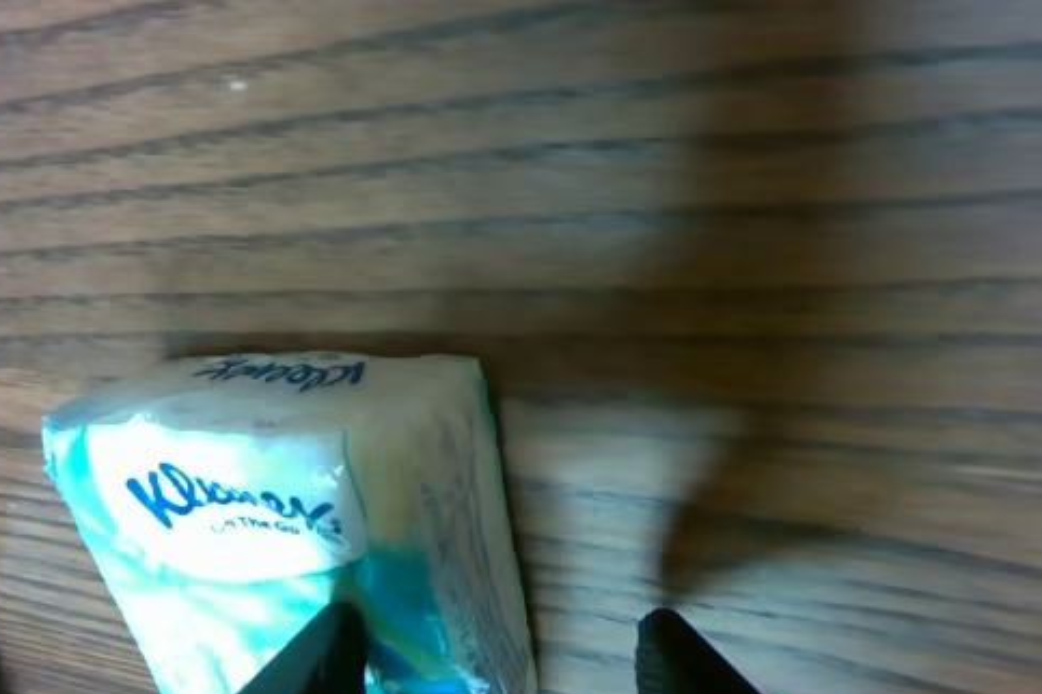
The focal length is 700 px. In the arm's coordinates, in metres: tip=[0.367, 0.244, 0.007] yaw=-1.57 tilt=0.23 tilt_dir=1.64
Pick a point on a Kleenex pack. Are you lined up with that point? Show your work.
Kleenex pack: pixel (277, 481)
Going straight down, the gripper lands at: (518, 634)
Gap right in the image ~ -0.026 m
Gap up in the image ~ 0.028 m
Image right, in the arm's axes = (cos(yaw), sin(yaw)) = (cos(-1.57), sin(-1.57)) = (0.001, -1.000)
Image up, in the arm's axes = (-sin(yaw), cos(yaw)) = (1.000, 0.001)
Move = gap right * image right + gap up * image up = -0.026 * (0.001, -1.000) + 0.028 * (1.000, 0.001) = (0.028, 0.026) m
Goal = tip + move = (0.367, 0.244) + (0.028, 0.026) = (0.395, 0.270) m
Length of the move = sqrt(0.028**2 + 0.026**2) = 0.038 m
Lined up (within 0.02 m)? 0.038 >= 0.02, so no
